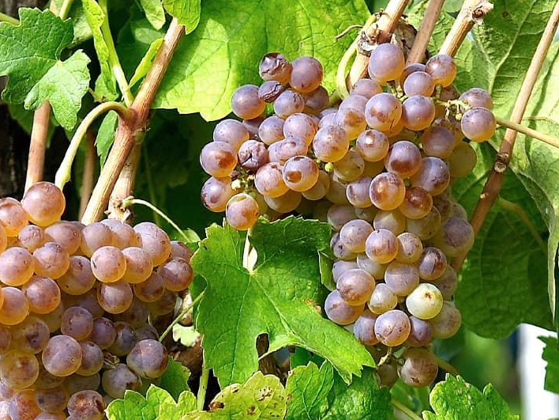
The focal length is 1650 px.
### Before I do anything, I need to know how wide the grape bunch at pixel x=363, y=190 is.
approximately 12 cm

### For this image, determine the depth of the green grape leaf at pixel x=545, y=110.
approximately 76 cm

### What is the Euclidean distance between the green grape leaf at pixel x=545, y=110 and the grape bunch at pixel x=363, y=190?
approximately 11 cm

